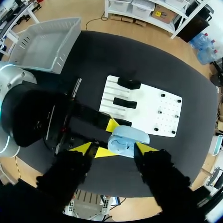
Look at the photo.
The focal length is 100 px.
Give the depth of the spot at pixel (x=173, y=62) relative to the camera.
I'd estimate 31.5 centimetres.
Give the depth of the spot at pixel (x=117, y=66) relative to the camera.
I'd estimate 31.0 centimetres.
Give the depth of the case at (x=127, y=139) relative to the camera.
I'd estimate 11.8 centimetres.
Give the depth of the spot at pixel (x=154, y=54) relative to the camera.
I'd estimate 31.2 centimetres.
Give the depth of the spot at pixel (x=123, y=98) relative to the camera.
I'd estimate 30.5 centimetres.
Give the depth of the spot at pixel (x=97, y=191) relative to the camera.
I'd estimate 31.7 centimetres.
